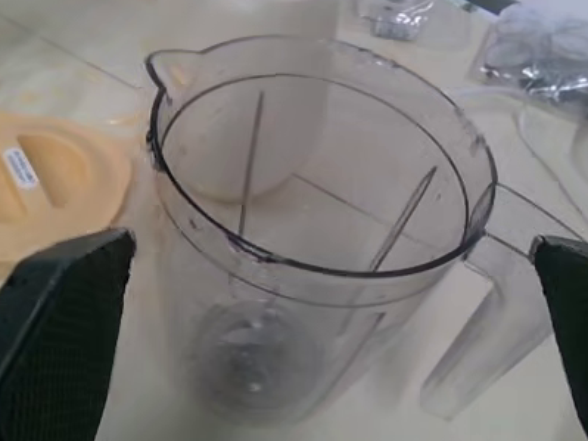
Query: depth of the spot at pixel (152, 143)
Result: The image puts the spot at pixel (152, 143) at a depth of 17.1 centimeters.
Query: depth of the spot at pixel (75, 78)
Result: The image puts the spot at pixel (75, 78) at a depth of 45.5 centimeters.
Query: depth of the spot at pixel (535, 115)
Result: The image puts the spot at pixel (535, 115) at a depth of 56.4 centimeters.
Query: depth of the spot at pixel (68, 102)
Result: The image puts the spot at pixel (68, 102) at a depth of 43.7 centimeters.
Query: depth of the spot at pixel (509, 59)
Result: The image puts the spot at pixel (509, 59) at a depth of 58.9 centimeters.
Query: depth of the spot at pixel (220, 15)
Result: The image puts the spot at pixel (220, 15) at a depth of 33.1 centimeters.
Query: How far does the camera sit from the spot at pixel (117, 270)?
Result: The spot at pixel (117, 270) sits 9.4 centimeters from the camera.
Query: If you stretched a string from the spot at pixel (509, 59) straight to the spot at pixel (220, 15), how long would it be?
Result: Taking depth into account, the spot at pixel (509, 59) and the spot at pixel (220, 15) are 36.5 centimeters apart.
